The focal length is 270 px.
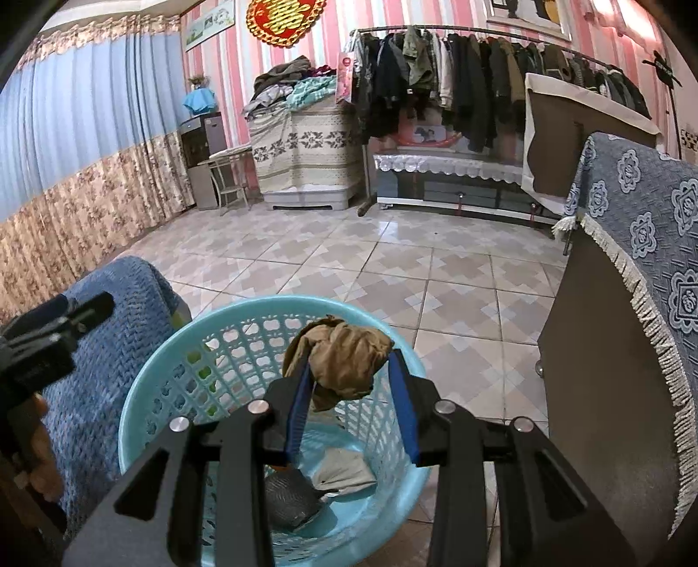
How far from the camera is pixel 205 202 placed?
98.22 inches

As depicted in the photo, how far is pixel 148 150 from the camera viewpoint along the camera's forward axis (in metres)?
1.883

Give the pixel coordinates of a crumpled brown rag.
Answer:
(345,362)

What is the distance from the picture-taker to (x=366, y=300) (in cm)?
106.3

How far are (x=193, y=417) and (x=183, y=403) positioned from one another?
0.024 m

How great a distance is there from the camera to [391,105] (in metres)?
1.463

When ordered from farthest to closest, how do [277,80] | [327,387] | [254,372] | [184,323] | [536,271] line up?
[277,80]
[536,271]
[184,323]
[254,372]
[327,387]

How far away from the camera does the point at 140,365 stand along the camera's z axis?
239mm

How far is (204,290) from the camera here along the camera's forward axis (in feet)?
4.036

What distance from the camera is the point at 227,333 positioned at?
26.9 centimetres

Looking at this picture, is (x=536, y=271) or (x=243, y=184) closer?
(x=536, y=271)

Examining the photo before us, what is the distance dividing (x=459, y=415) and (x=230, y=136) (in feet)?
9.982

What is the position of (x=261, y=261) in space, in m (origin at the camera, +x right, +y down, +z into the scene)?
(-0.479, -0.137, 1.403)

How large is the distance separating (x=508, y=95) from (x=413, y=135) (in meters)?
0.883

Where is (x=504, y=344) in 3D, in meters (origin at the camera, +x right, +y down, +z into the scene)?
(0.527, 0.198, 0.792)

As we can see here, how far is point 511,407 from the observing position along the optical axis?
60.2 centimetres

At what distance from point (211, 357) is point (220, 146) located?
110.58 inches
